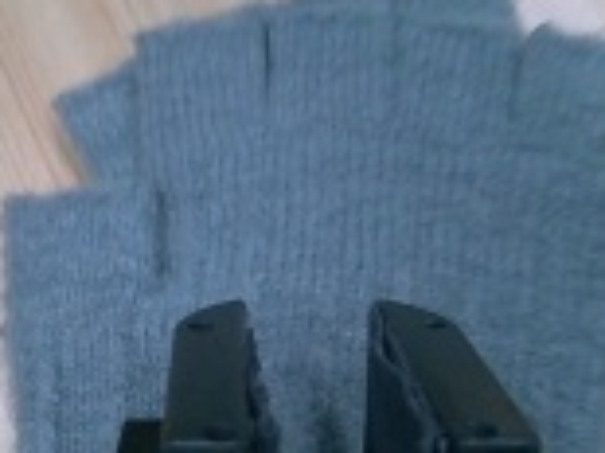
> The spot at column 443, row 267 — depth? (in metres) Just the number.
0.150
> Checking: how far is the spot at column 341, row 365 from my camera right now? (in metres) Just the number.
0.144
> Does the gap between the lens and the spot at column 201, row 369 exceed 0.2 metres? Answer yes or no.
no
> Compute the depth of the spot at column 134, row 76 in camera coordinates. (in metres) Just the number.
0.172
> camera to the spot at column 236, row 177 distance pls
(in metres) Just the number.
0.161
